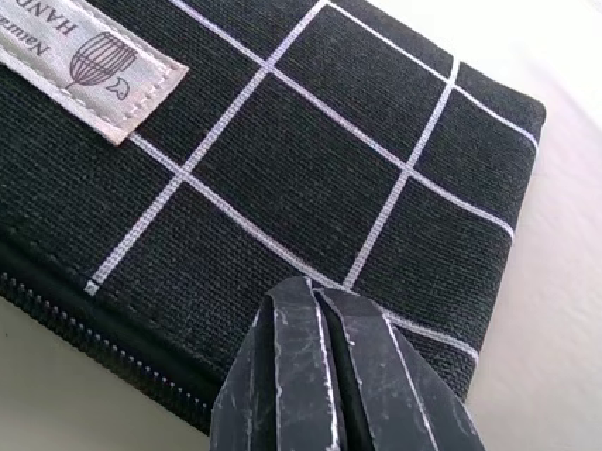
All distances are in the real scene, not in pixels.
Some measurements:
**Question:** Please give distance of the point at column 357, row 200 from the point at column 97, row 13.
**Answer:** 6.7 centimeters

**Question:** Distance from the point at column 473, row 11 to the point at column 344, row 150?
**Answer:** 10.1 centimeters

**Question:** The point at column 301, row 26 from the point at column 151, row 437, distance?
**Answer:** 9.9 centimeters

